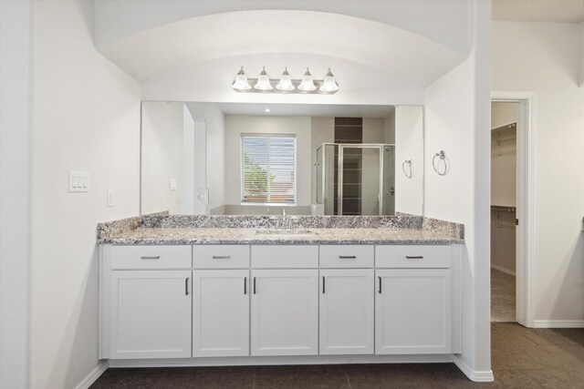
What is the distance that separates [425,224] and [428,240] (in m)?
0.57

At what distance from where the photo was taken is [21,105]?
1.76 meters

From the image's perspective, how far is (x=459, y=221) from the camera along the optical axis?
253 centimetres

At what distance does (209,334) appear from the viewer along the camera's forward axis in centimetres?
240

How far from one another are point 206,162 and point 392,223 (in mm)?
1583

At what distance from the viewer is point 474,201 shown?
7.68ft

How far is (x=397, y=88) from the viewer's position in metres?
3.04

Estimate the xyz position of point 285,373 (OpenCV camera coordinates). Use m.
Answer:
(-0.04, 1.13, 2.41)

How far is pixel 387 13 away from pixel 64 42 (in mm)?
1819

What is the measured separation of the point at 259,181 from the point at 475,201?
5.18ft

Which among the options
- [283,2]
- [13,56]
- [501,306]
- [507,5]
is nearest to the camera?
[13,56]

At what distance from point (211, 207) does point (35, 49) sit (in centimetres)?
159

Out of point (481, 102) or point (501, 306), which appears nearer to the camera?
point (481, 102)

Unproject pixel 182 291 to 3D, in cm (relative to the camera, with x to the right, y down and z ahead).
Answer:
(-69, 60, 239)

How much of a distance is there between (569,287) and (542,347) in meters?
0.74

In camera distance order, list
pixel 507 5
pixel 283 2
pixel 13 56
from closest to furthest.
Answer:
pixel 13 56
pixel 283 2
pixel 507 5

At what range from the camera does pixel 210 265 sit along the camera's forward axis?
2400 mm

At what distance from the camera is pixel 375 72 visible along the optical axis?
303 centimetres

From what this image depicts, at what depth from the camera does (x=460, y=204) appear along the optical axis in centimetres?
251

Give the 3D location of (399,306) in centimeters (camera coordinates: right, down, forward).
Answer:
(69, 72, 246)

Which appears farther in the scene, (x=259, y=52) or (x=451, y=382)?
(x=259, y=52)

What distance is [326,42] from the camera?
2.71 metres

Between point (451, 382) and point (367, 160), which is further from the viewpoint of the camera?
point (367, 160)
